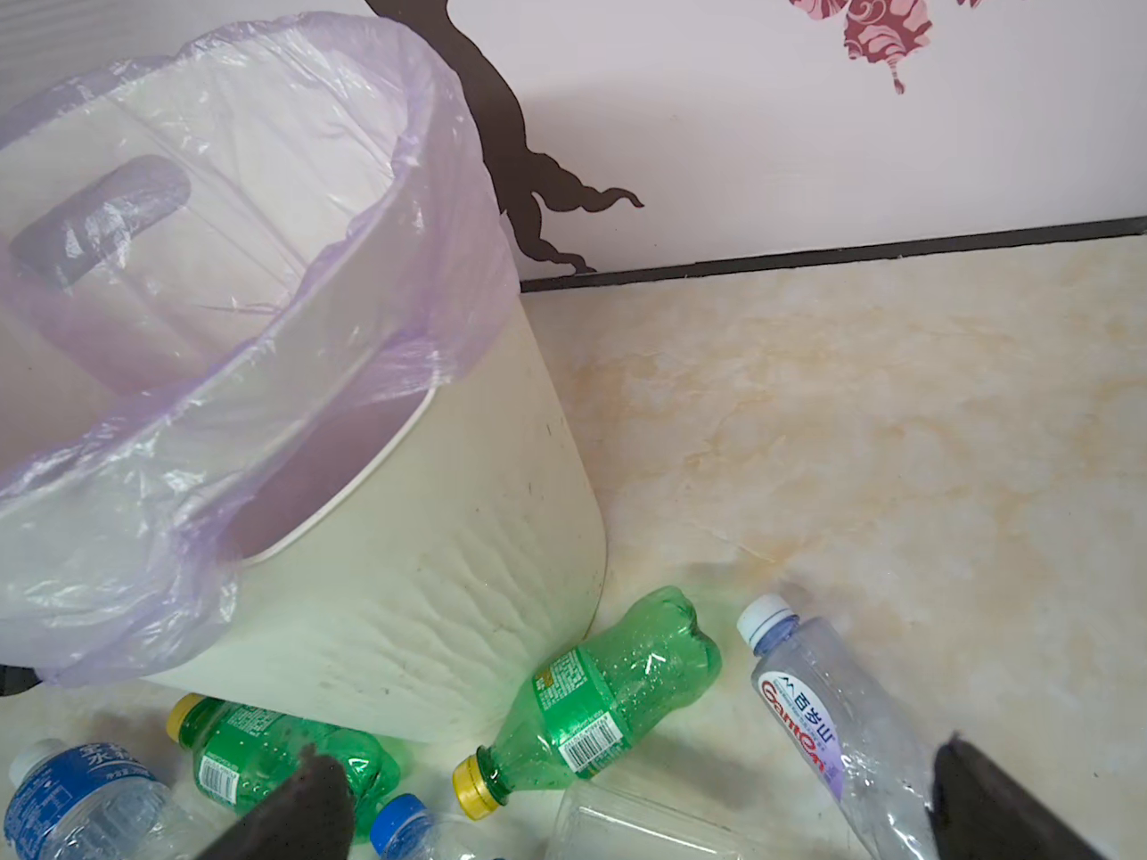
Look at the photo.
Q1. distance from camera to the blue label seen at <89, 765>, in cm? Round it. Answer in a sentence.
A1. The camera is separated from the blue label seen at <89, 765> by 37cm.

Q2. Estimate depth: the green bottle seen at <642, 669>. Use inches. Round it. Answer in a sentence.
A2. Measured from the camera, the green bottle seen at <642, 669> is 13in away.

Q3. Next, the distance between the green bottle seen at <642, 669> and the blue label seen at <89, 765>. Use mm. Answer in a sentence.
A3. The vector from the green bottle seen at <642, 669> to the blue label seen at <89, 765> has a length of 355mm.

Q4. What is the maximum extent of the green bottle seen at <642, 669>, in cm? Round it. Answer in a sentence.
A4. The longest side of the green bottle seen at <642, 669> is approximately 16cm.

